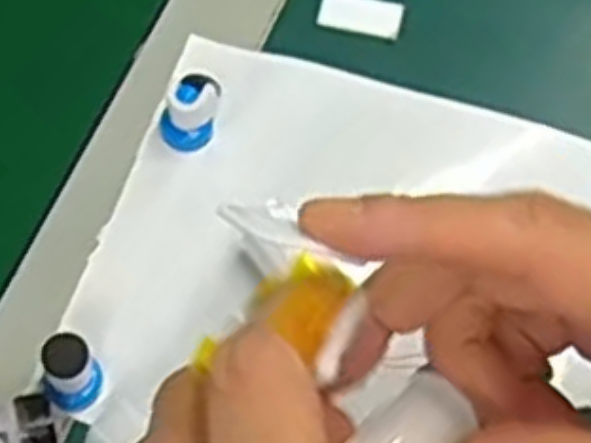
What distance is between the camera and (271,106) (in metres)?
0.417

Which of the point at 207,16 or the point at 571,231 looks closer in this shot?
the point at 571,231

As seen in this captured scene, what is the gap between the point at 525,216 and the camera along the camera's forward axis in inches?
9.17

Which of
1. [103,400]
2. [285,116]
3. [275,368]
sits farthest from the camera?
[285,116]

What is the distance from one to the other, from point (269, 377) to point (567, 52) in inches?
10.43

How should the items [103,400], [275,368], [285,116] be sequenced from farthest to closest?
[285,116], [103,400], [275,368]

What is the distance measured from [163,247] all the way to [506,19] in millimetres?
159

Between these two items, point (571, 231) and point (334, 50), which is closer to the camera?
point (571, 231)

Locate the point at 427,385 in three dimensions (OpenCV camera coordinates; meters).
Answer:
(0.030, 0.038, 0.277)

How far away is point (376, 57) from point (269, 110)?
4.6 cm

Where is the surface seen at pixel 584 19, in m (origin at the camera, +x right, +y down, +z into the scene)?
(0.107, -0.076, 0.445)

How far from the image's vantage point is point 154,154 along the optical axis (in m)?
0.405

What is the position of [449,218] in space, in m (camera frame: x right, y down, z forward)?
(0.030, -0.001, 0.233)

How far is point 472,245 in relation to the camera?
232 mm

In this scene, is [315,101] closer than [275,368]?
No

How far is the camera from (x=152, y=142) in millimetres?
407

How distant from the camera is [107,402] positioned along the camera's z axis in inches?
14.36

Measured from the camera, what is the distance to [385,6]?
1.443 feet

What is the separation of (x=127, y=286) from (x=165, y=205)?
0.107 ft

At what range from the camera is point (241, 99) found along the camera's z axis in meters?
0.418

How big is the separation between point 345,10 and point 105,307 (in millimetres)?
149

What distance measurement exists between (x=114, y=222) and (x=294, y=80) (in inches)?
3.39

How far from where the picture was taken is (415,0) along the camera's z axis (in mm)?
442
